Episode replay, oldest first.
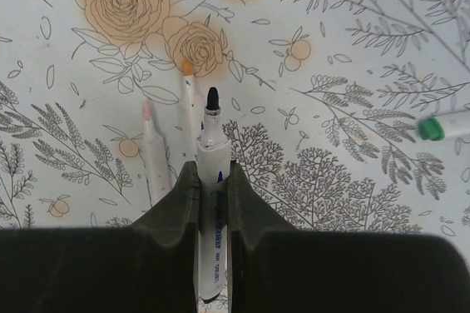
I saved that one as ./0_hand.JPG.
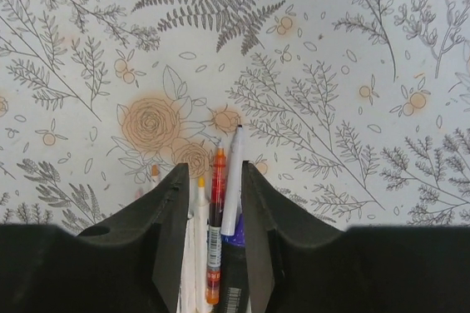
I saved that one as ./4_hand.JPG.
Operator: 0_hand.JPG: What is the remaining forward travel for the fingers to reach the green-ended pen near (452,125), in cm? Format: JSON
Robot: {"answer_cm": 3}
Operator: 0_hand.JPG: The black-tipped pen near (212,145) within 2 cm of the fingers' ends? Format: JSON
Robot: {"answer": false}
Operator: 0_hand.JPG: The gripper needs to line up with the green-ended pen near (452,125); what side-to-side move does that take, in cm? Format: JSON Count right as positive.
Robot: {"right_cm": 12}
